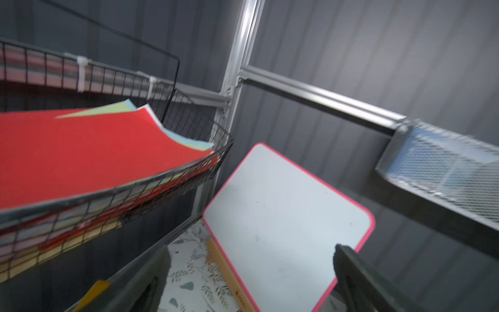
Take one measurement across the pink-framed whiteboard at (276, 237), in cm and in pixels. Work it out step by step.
True size ≈ 27.8 cm
Endpoints: (242, 286), (318, 178)
Size in the image = √((318 - 242)² + (286 - 178)²) = 132 px
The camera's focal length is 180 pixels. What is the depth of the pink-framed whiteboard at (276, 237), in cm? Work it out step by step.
Depth = focal length × true size / size in the image = 180 × 27.8 / 132 = 37.9 cm
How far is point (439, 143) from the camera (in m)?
0.293
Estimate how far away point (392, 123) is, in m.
0.382
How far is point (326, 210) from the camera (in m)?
0.361
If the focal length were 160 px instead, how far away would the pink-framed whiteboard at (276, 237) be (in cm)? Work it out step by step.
Depth = focal length × true size / size in the image = 160 × 27.8 / 132 = 33.7 cm
